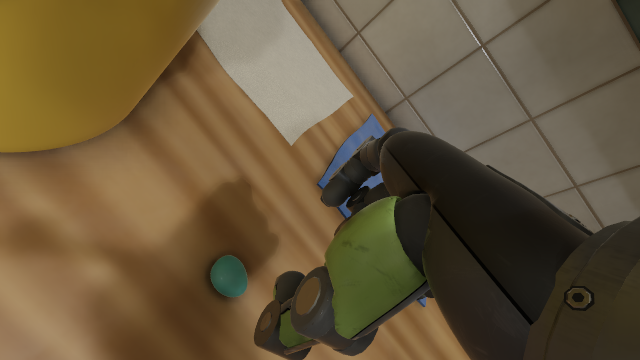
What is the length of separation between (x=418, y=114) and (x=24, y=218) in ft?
1.91

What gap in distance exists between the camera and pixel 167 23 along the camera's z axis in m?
0.16

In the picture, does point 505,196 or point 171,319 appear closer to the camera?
point 505,196

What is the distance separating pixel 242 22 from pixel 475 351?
0.48 m

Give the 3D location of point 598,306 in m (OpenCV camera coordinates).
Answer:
(0.041, 0.018, 0.046)

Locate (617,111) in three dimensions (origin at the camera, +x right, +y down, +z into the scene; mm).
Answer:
(452, -104, 478)

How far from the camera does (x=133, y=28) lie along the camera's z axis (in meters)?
0.15

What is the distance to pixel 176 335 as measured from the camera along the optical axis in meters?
0.24

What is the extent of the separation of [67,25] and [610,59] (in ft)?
2.04

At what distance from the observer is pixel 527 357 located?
0.05 meters

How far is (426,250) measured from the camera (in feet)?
0.26

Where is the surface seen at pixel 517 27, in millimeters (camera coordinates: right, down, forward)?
(300, -231, 478)

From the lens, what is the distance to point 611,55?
0.45 metres

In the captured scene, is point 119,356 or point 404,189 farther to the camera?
point 119,356

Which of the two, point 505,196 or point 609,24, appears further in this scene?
point 609,24

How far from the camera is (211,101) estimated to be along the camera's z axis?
0.35 metres

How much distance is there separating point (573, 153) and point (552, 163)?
0.03 metres

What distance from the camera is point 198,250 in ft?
0.90

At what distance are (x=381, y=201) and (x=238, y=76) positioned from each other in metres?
0.35

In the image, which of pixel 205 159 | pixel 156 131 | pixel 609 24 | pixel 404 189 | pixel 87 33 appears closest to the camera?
pixel 404 189

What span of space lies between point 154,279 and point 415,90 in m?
0.53

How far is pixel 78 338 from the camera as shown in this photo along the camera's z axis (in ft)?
0.66

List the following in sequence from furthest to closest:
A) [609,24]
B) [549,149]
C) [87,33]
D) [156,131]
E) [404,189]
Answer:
[549,149] → [609,24] → [156,131] → [87,33] → [404,189]
